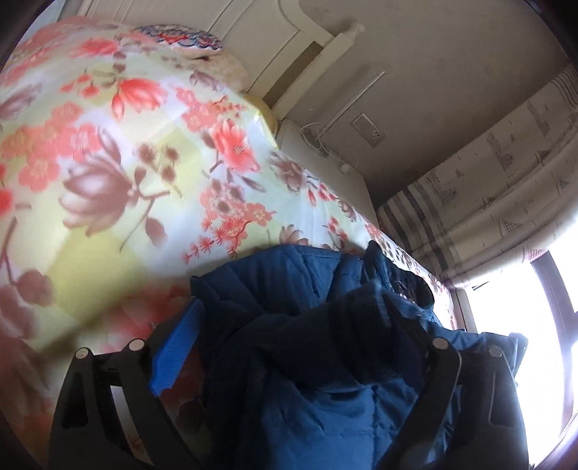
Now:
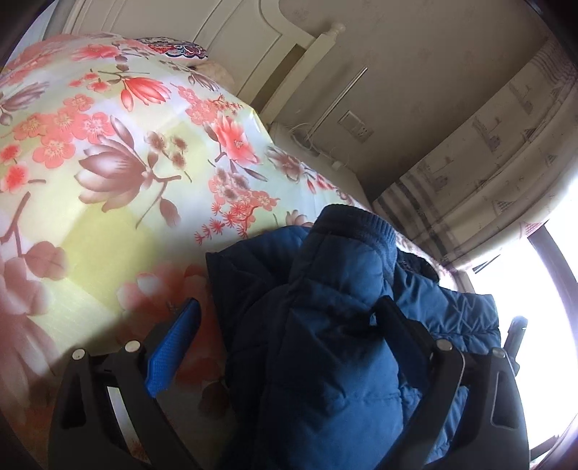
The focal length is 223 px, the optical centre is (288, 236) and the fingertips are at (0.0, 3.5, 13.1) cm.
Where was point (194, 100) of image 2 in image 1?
[193, 103]
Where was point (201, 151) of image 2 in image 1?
[195, 161]
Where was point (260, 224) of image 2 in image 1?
[252, 241]
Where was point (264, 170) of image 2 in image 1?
[264, 178]
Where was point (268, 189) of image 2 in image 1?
[265, 201]
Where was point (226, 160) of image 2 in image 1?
[223, 169]
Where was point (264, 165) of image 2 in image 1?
[264, 173]
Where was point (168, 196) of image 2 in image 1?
[155, 214]
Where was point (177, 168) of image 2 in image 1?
[166, 183]
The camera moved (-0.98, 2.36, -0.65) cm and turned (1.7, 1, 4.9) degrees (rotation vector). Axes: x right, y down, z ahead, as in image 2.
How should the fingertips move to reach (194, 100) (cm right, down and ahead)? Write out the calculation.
Same point in image 1: (193, 103)
Lens distortion: too large to triangulate
Depth ≈ 18.4 cm
Right of the camera ≈ -9.7 cm
Down from the camera ≈ -14.1 cm
Offset = (right, down, depth) - fingertips = (-9.7, -14.1, 18.4) - (0.0, 3.5, 13.1) = (-9.7, -17.6, 5.3) cm
If I closed now, would that point be between the fingertips? no
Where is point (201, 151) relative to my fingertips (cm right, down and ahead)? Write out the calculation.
Same point in image 1: (195, 161)
Lens distortion: too large to triangulate
Depth ≈ 17.5 cm
Right of the camera ≈ -7.6 cm
Down from the camera ≈ -7.5 cm
Offset = (right, down, depth) - fingertips = (-7.6, -7.5, 17.5) - (0.0, 3.5, 13.1) = (-7.6, -11.0, 4.4) cm
If I closed now, would that point be between the fingertips? no
